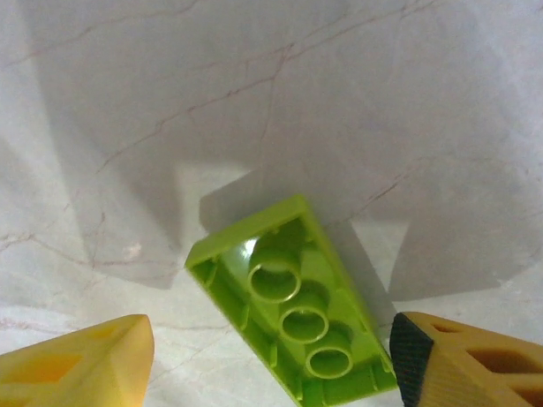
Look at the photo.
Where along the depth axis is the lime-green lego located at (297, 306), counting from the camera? approx. 8.9 cm
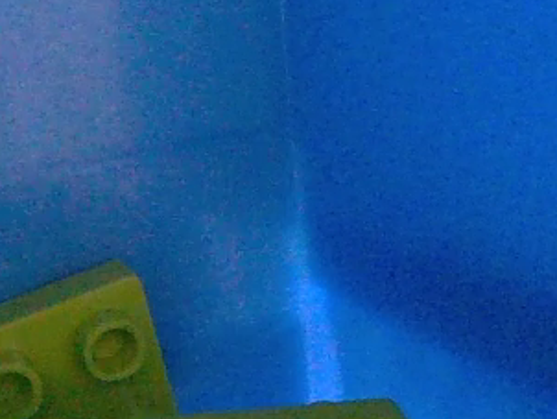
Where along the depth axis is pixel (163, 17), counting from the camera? approx. 10.6 cm
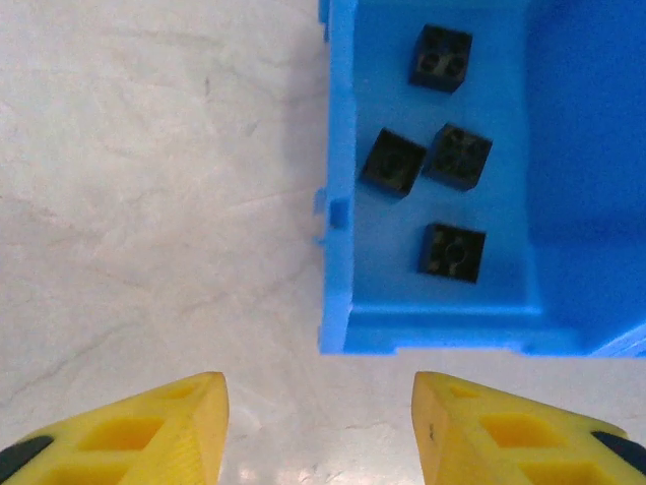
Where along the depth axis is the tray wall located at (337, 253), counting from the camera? approx. 15.7 cm
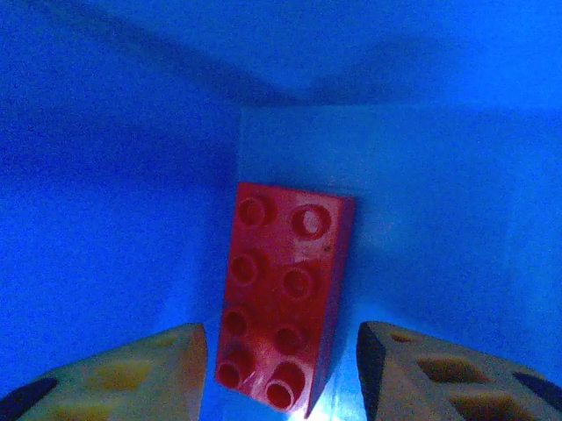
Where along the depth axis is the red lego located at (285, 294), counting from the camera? approx. 9.5 cm
